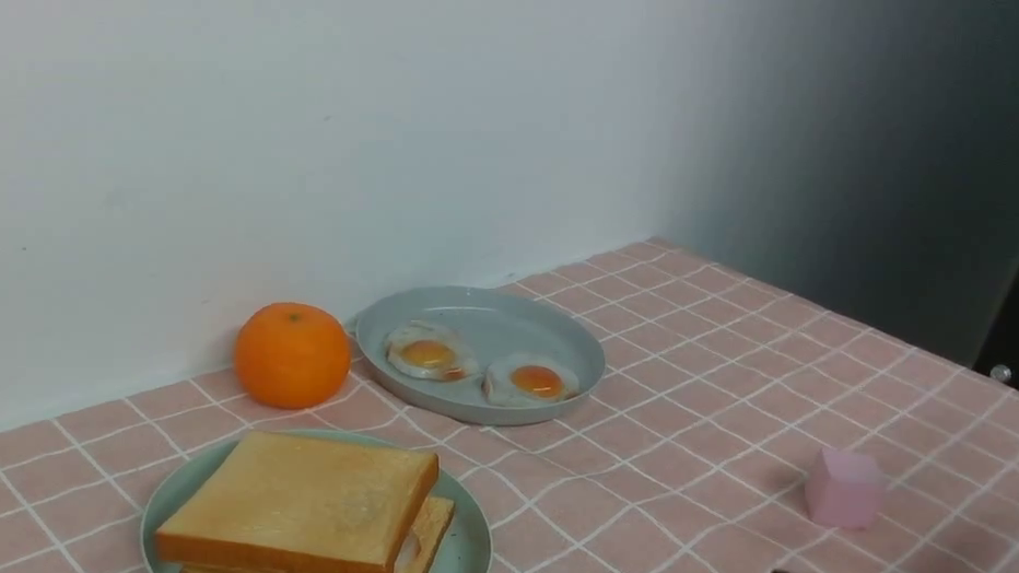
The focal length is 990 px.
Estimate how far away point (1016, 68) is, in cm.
131.1
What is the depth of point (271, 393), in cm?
67.2
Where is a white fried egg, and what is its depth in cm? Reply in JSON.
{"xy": [426, 351], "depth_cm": 75.1}
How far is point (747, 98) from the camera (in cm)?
98.8
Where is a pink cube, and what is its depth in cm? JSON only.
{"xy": [844, 484], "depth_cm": 62.4}
